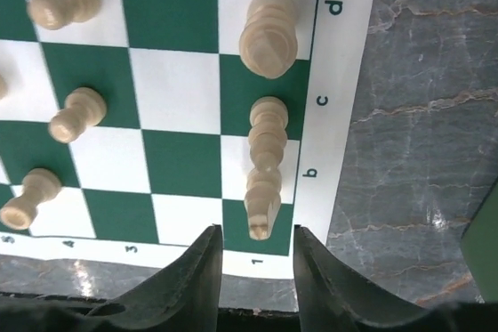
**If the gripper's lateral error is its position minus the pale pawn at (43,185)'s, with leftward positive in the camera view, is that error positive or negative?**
Negative

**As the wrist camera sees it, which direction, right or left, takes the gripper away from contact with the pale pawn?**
Right

